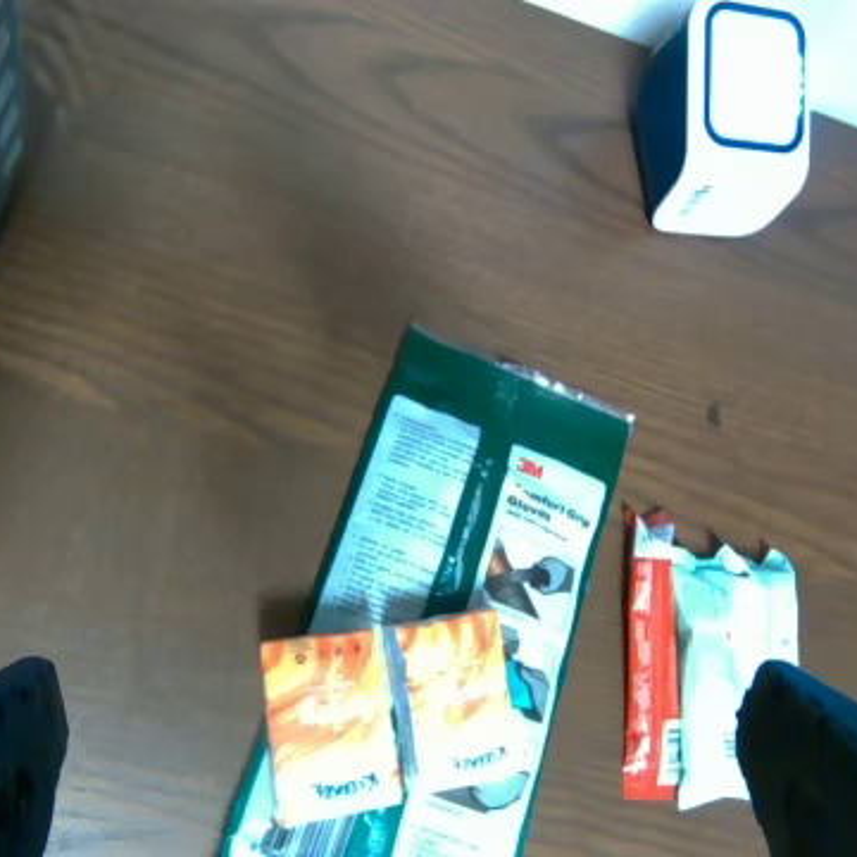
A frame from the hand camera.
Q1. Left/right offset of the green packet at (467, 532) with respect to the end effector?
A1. Right: 3.6 centimeters.

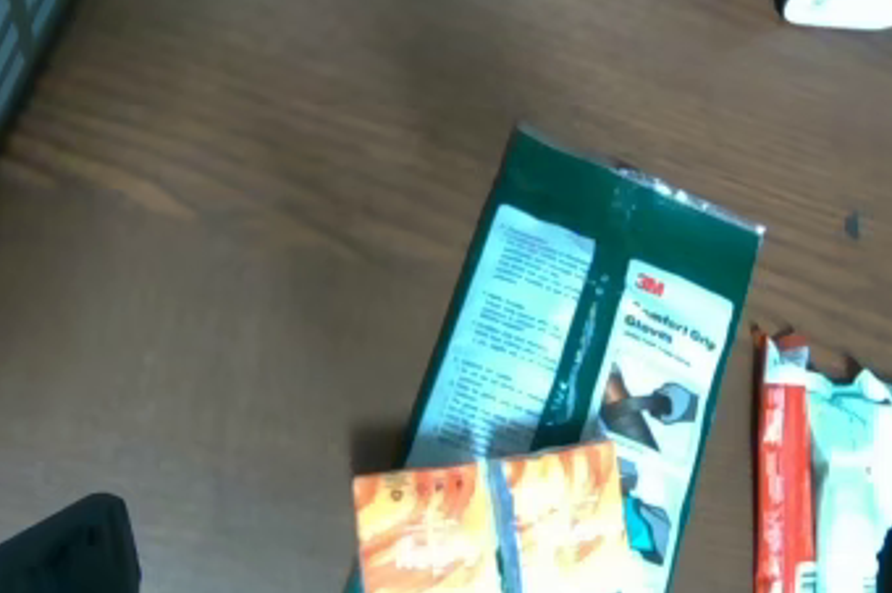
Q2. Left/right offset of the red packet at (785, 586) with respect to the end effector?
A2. Right: 13.2 centimeters.

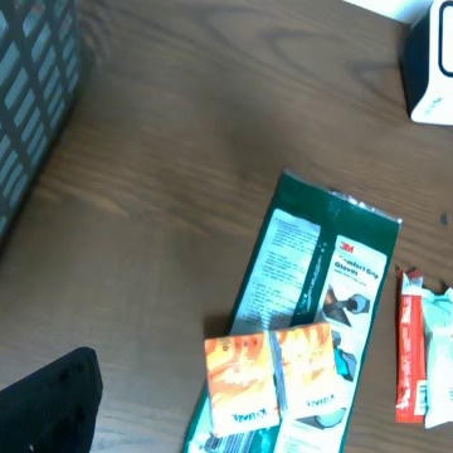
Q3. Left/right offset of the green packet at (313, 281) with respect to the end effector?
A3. Right: 3.7 centimeters.

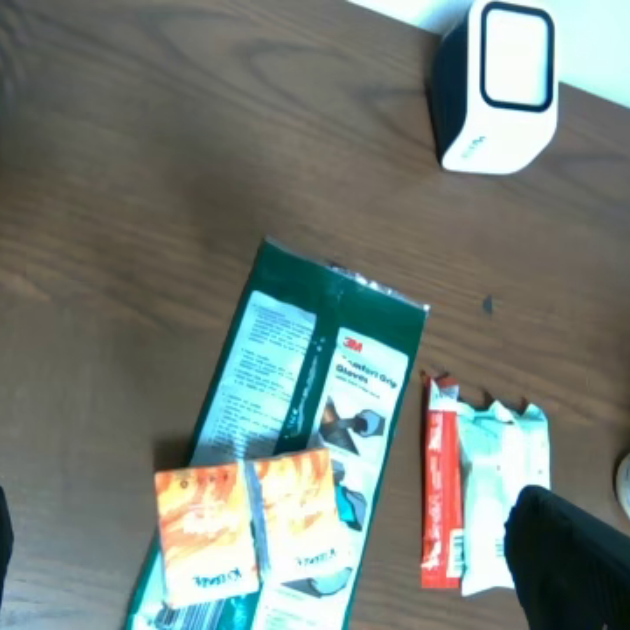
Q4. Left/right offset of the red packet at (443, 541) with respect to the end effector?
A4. Right: 13.2 centimeters.

